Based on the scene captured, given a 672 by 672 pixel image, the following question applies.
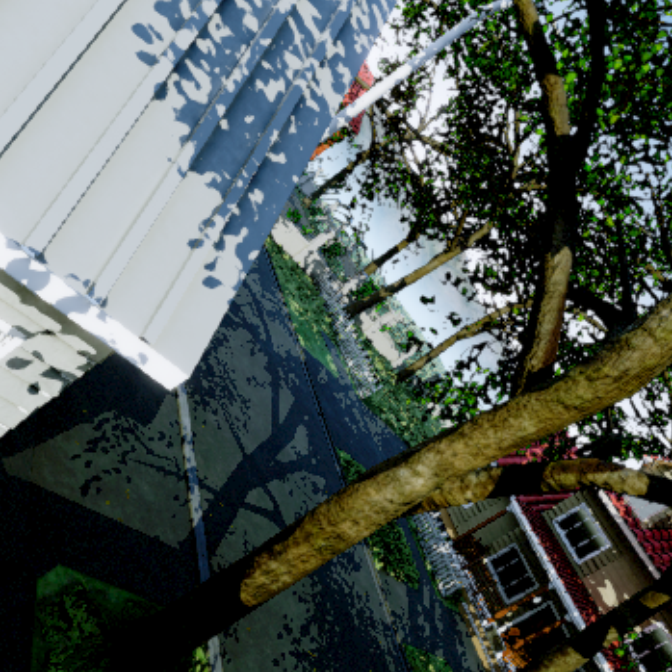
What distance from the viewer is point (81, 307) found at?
447cm

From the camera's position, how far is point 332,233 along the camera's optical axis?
32.5 metres

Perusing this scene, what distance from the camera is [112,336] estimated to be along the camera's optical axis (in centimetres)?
465

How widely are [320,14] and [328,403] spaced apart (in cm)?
1661

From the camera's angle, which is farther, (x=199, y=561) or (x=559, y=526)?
(x=559, y=526)

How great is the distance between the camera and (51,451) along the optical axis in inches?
327

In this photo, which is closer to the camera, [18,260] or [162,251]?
[18,260]

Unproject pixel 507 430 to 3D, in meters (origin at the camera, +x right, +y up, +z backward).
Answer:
(1.57, -0.87, -5.42)

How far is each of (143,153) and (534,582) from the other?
21.1 m

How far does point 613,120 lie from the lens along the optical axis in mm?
8249

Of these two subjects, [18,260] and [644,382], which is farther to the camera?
[644,382]

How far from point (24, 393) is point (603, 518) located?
20.9 meters

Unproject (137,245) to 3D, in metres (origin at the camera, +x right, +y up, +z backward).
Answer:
(-1.37, 0.60, -4.69)

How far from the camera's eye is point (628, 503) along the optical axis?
20.9 m

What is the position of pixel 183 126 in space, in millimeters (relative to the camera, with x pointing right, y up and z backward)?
(-1106, 1528, -5073)

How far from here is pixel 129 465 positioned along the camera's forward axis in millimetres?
9623

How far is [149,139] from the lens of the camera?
4850mm

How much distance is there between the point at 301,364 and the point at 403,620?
9938 mm

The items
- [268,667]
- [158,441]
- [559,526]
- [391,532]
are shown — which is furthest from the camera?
[559,526]

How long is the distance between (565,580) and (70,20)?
1980 cm

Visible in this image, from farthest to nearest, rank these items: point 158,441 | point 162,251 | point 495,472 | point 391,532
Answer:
1. point 391,532
2. point 158,441
3. point 495,472
4. point 162,251

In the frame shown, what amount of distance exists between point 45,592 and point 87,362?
124 inches

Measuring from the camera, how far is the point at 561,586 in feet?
60.7
